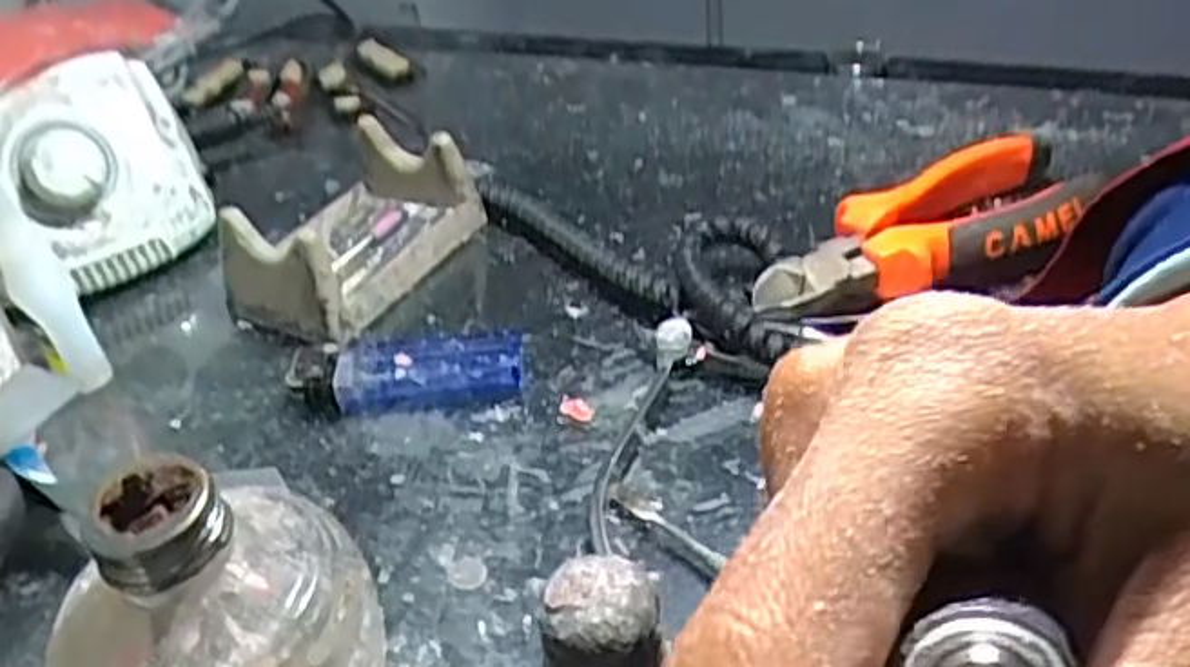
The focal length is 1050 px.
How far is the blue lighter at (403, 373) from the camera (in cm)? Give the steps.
Opposite edges: (285, 382), (523, 364)
Actual size parallel to the image plane ≈ 8.4 cm
Apparent size = √((523 − 285)² + (382 − 364)²) = 239 px
Depth = focal length × actual size ÷ apparent size = 1050 × 8.4 ÷ 239 = 36.9 cm
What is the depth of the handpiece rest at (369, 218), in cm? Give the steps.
Opposite edges: (231, 309), (462, 157)
Actual size parallel to the image plane ≈ 11.3 cm
Apparent size = √((462 − 231)² + (309 − 157)²) = 277 px
Depth = focal length × actual size ÷ apparent size = 1050 × 11.3 ÷ 277 = 42.8 cm
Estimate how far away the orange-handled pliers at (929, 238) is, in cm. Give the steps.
Opposite edges: (761, 315), (1098, 174)
Actual size parallel to the image plane ≈ 13.7 cm
Apparent size = √((1098 − 761)² + (315 − 174)²) = 365 px
Depth = focal length × actual size ÷ apparent size = 1050 × 13.7 ÷ 365 = 39.4 cm
